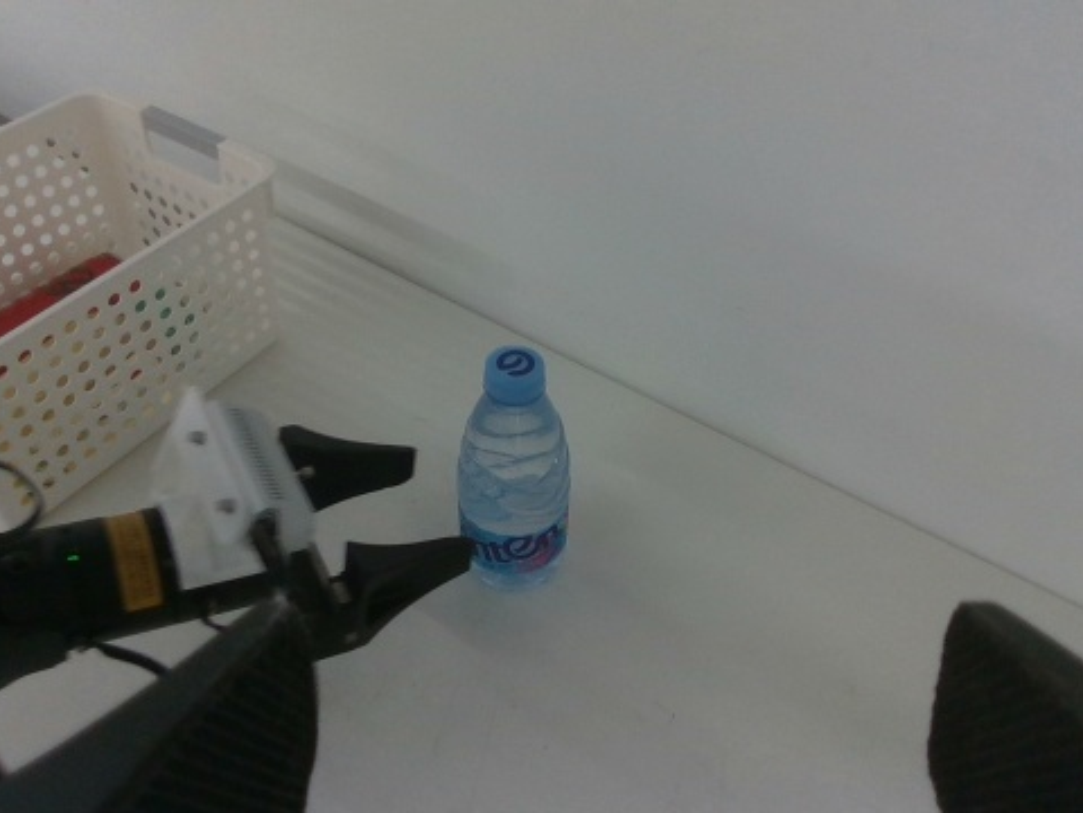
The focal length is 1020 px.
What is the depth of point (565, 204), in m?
0.683
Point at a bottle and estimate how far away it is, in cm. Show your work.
Pixel: (515, 473)
Edges: (459, 466), (569, 466)
Apparent size = 569 - 459 = 110 px
Real size ≈ 6.1 cm
Distance = focal length · real size / apparent size = 1020 · 6.1 / 110 = 56.6 cm
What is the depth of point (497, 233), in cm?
73.8
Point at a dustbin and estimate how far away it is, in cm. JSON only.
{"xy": [186, 269], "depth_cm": 63.4}
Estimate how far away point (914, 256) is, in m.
0.558
